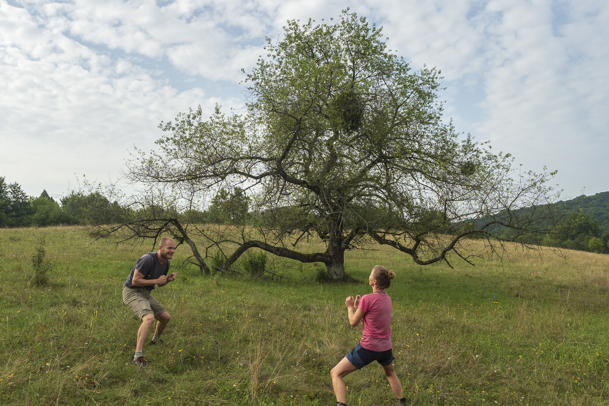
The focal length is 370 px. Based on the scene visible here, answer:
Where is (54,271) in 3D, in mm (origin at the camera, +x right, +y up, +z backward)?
(-8311, -2293, -11955)

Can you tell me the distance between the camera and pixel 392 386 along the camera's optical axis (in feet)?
14.9

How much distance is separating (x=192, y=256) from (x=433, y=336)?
10576 mm

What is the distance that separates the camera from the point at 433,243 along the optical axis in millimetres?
14290

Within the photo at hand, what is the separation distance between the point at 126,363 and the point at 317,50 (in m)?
12.9

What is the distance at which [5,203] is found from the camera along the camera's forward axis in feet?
215

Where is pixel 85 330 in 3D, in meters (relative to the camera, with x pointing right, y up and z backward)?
(-4.00, -2.33, -6.55)

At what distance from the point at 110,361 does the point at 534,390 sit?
649cm

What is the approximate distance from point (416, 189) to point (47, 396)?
11201 mm

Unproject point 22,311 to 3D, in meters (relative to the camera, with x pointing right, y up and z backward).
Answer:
(-5.82, -2.24, -7.39)

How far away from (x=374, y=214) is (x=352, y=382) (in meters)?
8.12

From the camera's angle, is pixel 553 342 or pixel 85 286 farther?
pixel 85 286

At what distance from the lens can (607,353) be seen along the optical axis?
706cm

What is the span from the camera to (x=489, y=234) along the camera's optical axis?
13458 mm

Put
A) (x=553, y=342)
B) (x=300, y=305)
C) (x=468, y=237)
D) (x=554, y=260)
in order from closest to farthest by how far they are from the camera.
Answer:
(x=553, y=342) < (x=300, y=305) < (x=468, y=237) < (x=554, y=260)

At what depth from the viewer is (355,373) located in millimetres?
5759

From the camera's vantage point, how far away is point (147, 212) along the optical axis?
13701 mm

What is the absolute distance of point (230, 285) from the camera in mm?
12679

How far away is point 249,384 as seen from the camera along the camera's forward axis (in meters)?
5.11

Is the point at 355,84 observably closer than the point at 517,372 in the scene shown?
No

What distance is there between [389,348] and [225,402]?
7.26 feet

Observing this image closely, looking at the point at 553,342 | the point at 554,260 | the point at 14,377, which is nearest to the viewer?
the point at 14,377

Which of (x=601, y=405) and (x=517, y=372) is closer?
(x=601, y=405)
